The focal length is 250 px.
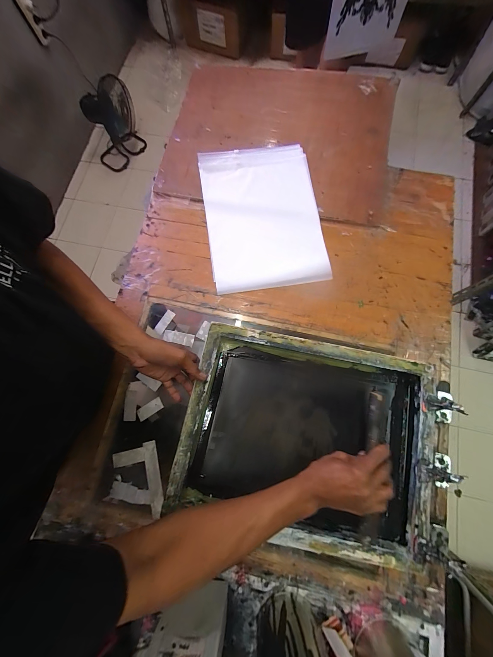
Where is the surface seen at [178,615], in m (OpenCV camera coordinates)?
(-0.103, 0.433, 0.381)

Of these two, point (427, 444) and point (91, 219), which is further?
point (91, 219)

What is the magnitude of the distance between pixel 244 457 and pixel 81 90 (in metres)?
1.842

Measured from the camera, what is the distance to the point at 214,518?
0.340 m

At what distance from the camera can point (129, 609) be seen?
26.1 centimetres

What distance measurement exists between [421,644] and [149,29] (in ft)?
8.583

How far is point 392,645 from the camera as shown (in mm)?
398

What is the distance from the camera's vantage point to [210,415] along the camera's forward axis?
49.7cm

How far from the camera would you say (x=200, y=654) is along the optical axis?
32.7 cm

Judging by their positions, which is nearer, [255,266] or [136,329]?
[136,329]

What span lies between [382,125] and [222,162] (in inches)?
16.36

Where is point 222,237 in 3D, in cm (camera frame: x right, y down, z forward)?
(-5.8, -22.1, 61.5)

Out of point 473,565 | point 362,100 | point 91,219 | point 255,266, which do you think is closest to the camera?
point 255,266

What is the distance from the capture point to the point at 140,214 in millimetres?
1497

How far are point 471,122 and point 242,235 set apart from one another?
77.82 inches

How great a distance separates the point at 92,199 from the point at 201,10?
123.6 cm

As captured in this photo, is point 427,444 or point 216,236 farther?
point 216,236

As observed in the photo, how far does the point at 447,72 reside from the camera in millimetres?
1688

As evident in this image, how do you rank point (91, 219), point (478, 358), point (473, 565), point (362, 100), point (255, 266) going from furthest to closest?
point (91, 219) > point (478, 358) > point (473, 565) > point (362, 100) > point (255, 266)

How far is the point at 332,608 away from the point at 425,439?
0.334 meters

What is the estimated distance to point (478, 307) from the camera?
4.247ft

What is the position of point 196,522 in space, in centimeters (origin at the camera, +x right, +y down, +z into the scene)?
(-6.7, 25.7, 33.4)

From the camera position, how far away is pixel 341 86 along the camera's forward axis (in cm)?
67.1
